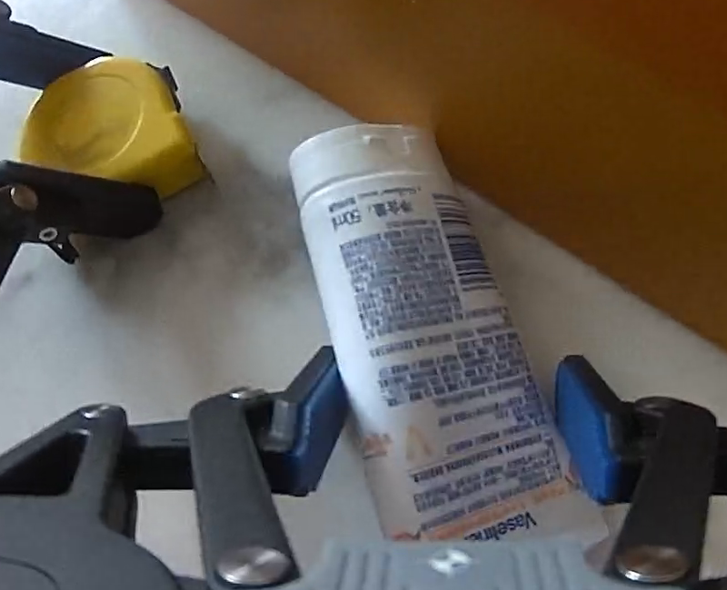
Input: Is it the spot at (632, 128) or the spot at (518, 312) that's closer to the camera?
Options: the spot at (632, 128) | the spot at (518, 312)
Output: the spot at (632, 128)
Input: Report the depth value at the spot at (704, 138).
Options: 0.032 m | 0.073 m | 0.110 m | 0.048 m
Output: 0.110 m
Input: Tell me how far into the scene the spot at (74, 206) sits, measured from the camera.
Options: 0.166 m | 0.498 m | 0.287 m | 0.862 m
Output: 0.166 m
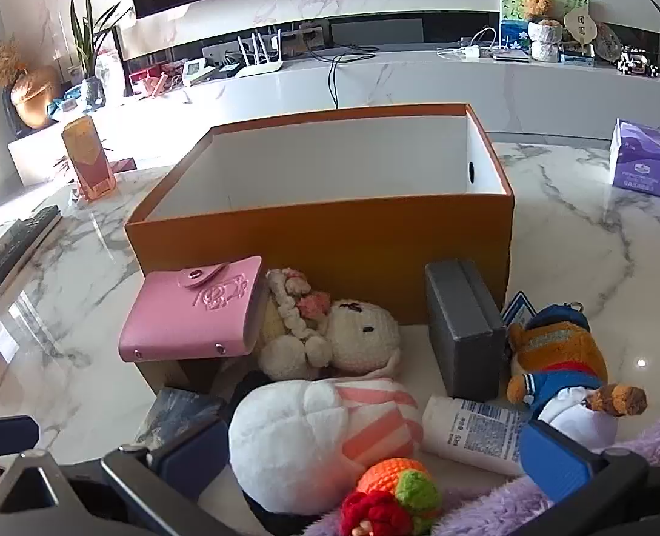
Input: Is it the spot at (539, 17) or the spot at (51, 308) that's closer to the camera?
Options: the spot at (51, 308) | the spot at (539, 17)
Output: the spot at (51, 308)
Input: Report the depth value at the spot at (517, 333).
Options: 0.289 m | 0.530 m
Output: 0.289 m
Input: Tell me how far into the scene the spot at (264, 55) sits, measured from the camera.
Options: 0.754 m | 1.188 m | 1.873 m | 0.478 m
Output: 1.873 m
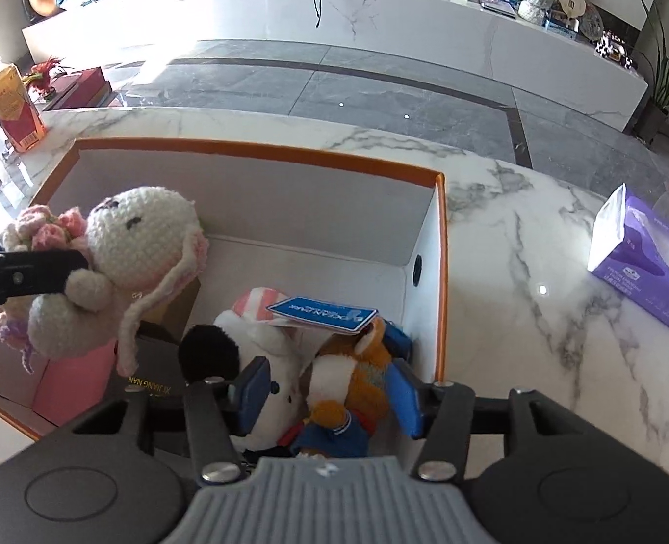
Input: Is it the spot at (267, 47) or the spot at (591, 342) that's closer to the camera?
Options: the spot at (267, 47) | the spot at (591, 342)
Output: the spot at (591, 342)
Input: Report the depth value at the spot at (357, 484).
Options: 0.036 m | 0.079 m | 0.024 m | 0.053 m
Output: 0.053 m
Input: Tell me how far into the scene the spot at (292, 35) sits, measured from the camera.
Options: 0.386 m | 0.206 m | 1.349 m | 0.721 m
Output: 1.349 m
